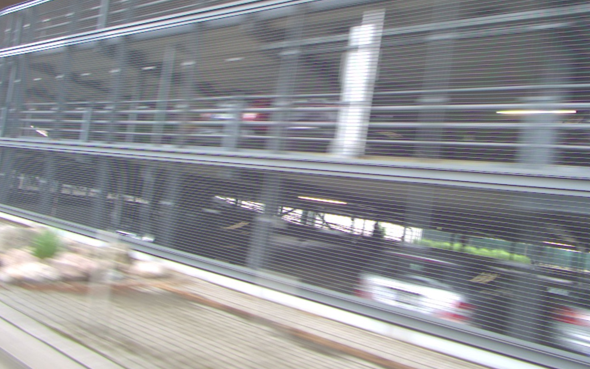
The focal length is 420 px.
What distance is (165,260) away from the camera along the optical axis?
8.05 meters

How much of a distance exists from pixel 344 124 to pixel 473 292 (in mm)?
2994

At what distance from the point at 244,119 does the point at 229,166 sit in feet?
2.59

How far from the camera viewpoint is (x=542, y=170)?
14.8ft

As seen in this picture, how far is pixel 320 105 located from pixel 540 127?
3.09m

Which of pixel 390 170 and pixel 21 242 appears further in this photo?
pixel 21 242

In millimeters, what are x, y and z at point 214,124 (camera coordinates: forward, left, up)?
(7997, 1452, 1048)

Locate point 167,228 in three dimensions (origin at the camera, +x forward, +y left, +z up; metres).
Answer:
(8.14, 2.38, -0.80)

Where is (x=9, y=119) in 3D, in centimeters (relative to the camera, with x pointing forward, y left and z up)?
(1324, 820, 177)

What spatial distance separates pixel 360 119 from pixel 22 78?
37.3 ft

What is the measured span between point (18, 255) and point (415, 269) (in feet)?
17.2

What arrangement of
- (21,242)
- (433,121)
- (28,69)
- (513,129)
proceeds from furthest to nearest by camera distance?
(28,69)
(21,242)
(433,121)
(513,129)

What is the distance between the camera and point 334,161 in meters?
5.99

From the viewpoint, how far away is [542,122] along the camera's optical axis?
14.8 ft

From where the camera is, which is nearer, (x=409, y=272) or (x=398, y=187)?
(x=409, y=272)

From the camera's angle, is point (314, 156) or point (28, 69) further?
point (28, 69)

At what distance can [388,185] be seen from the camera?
6.00 meters

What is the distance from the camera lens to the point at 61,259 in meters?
6.14

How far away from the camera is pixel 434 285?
5274 millimetres

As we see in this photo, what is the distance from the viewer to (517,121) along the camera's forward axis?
4582 millimetres

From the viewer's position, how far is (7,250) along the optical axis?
713 centimetres

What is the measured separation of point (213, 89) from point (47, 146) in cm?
602

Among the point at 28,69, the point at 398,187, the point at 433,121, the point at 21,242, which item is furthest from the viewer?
the point at 28,69
